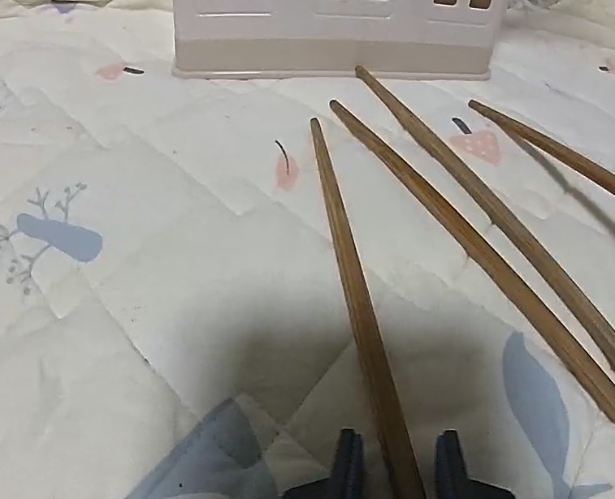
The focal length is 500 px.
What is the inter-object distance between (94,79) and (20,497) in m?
0.228

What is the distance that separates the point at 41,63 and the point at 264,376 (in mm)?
262

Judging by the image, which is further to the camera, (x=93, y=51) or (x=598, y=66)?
(x=598, y=66)

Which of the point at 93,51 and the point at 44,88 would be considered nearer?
the point at 44,88

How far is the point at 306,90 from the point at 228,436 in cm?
18.8

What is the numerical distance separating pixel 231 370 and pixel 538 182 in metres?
0.159

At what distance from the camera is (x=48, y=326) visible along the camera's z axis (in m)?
0.147

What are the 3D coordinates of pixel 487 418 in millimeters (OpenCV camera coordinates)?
(50, 47, 128)

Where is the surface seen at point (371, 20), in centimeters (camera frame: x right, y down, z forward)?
(3.0, -12.5, 25.1)

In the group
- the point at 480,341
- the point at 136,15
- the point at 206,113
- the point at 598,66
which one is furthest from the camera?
the point at 598,66

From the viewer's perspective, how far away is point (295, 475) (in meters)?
0.117

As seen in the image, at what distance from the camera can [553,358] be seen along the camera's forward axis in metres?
0.142

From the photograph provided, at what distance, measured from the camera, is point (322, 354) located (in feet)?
0.472

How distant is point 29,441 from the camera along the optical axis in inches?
4.69

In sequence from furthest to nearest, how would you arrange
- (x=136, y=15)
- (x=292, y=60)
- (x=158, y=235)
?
1. (x=136, y=15)
2. (x=292, y=60)
3. (x=158, y=235)

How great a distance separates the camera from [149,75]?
265 millimetres

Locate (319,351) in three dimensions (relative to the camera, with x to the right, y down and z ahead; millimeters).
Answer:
(3, 30, 145)

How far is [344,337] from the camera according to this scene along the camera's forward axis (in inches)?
5.83

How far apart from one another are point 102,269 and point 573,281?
0.168 meters

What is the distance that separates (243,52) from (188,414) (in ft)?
0.657

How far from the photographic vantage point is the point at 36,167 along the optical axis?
206 mm

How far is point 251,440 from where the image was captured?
12.4cm

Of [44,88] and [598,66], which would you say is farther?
[598,66]
